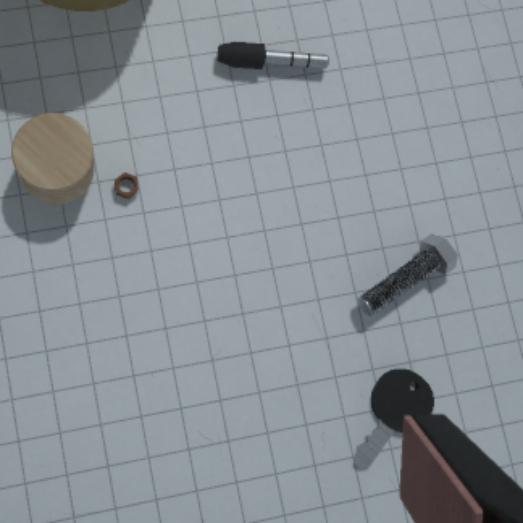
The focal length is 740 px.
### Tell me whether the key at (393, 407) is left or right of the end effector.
right

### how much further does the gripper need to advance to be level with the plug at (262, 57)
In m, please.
~0.23 meters

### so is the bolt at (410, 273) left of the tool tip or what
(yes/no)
no

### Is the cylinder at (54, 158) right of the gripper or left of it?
left

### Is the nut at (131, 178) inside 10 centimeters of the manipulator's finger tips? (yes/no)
no

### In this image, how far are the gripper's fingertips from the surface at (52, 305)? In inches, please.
~8 inches

